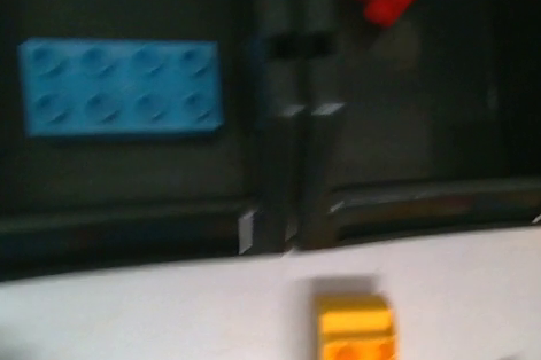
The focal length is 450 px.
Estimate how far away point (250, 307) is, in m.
0.191
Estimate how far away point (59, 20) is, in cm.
17.1
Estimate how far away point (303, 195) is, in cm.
14.1
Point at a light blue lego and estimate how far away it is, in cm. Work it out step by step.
Pixel: (87, 87)
Edge pixels: (22, 88), (220, 85)
Apparent size = √((220 - 22)² + (88 - 85)²) = 198 px
True size ≈ 6.5 cm
Distance from the camera = focal length · true size / apparent size = 450 · 6.5 / 198 = 14.8 cm
